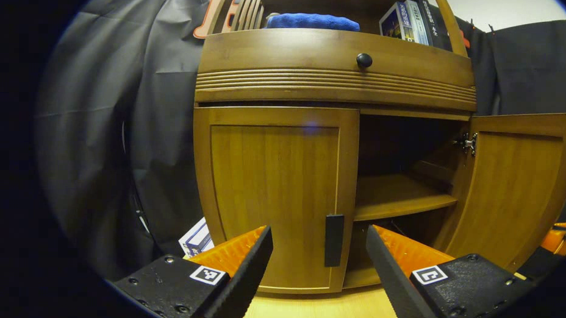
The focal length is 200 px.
**Question:** In this image, is the shoe cabinet at (333,75) over 110 millimetres away from the camera? Reply YES or NO.
**Answer:** YES

**Question:** In this image, is the shelf at (401,200) over 500 millimetres away from the camera? Reply YES or NO.
**Answer:** NO

**Question:** In this image, is the spot at pixel (220,259) over 200 millimetres away from the camera? Reply YES or NO.
**Answer:** NO

**Question:** In this image, is the spot at pixel (274,52) over 100 millimetres away from the camera? Reply YES or NO.
**Answer:** YES

**Question:** In this image, is the spot at pixel (439,89) over 400 millimetres away from the camera? Reply YES or NO.
**Answer:** NO

**Question:** In this image, is the spot at pixel (473,176) over 100 millimetres away from the camera? Reply YES or NO.
**Answer:** YES

